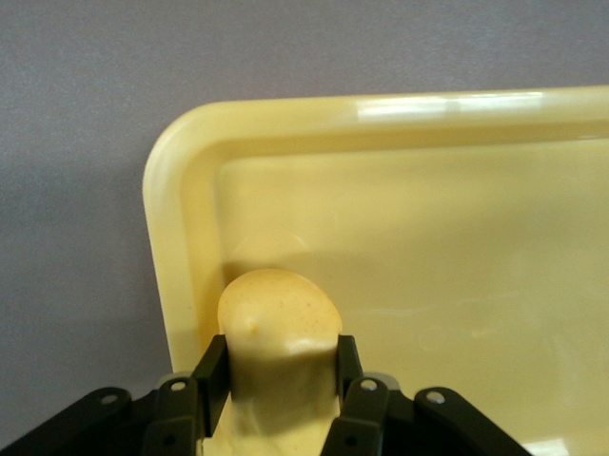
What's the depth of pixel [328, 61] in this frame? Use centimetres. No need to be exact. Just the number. 17
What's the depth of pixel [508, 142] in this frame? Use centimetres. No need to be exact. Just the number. 19
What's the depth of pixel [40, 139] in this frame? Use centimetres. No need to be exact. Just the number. 17
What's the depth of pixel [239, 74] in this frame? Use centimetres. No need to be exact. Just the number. 17
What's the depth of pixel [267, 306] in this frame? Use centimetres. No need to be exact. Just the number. 15
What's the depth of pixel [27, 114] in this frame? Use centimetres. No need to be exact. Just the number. 17
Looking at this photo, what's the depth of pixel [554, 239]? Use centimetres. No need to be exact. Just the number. 21
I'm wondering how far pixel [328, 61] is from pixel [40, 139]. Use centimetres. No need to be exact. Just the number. 14
